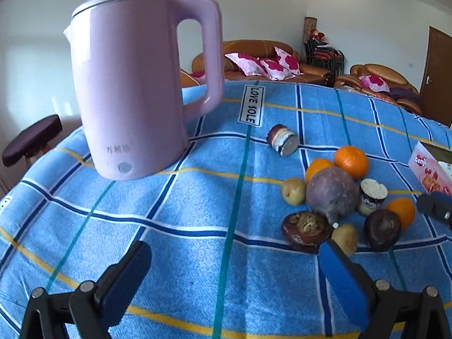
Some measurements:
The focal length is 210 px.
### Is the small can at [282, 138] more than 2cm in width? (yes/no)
Yes.

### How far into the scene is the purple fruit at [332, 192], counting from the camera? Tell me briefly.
Around 15.2cm.

